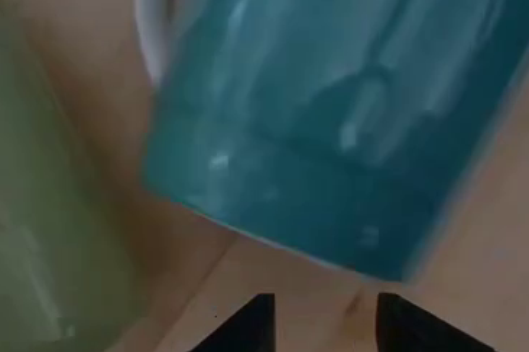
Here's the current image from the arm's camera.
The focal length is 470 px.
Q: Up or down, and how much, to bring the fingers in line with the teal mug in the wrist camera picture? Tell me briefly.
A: About 2.1in up.
